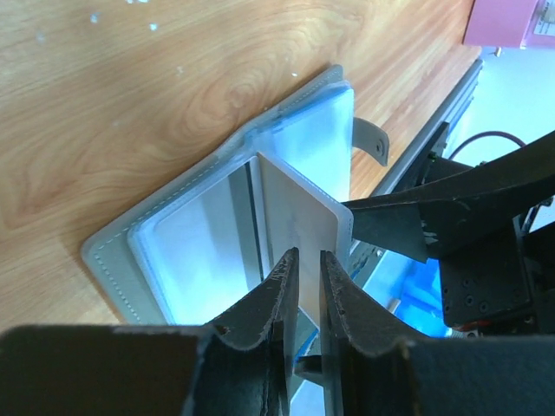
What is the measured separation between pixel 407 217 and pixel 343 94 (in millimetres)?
73

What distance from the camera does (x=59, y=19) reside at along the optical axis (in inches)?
3.75

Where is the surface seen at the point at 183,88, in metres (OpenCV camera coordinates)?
(-0.032, -0.041, 0.132)

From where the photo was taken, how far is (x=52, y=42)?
0.315 ft

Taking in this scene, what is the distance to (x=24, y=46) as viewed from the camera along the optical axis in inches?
3.62

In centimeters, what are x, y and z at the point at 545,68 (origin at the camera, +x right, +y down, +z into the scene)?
(45.1, -23.6, 58.8)

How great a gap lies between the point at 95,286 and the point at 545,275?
0.182 m

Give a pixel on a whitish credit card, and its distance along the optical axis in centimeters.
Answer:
(297, 212), 15.7 centimeters

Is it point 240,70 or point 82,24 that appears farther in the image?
point 240,70

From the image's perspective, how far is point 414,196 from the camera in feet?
0.535

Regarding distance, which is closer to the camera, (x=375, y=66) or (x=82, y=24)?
(x=82, y=24)

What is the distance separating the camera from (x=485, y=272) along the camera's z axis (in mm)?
171

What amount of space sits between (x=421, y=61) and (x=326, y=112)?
20.7 centimetres

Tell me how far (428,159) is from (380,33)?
0.267 meters

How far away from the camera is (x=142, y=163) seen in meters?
0.130

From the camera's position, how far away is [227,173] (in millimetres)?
154

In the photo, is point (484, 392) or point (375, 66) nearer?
point (484, 392)

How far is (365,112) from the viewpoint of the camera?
0.273 m
